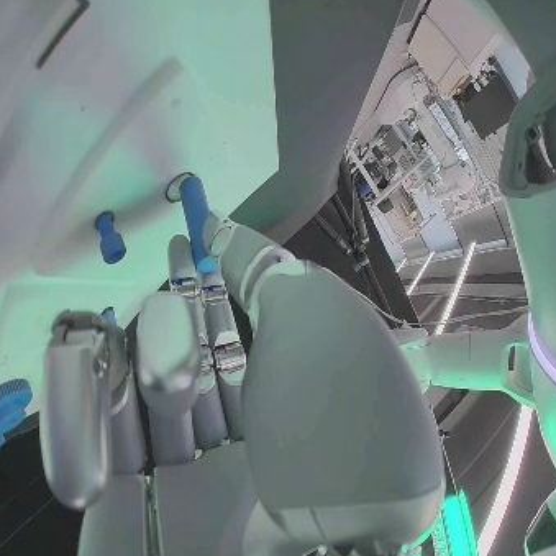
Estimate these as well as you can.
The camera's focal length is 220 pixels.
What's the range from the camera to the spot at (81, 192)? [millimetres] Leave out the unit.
77
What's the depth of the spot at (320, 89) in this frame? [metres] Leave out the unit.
0.171
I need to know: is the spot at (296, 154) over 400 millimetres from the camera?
no
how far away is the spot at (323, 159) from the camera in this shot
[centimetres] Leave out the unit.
33.2
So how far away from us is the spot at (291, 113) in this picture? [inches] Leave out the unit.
6.8
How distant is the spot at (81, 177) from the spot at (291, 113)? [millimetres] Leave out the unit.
161
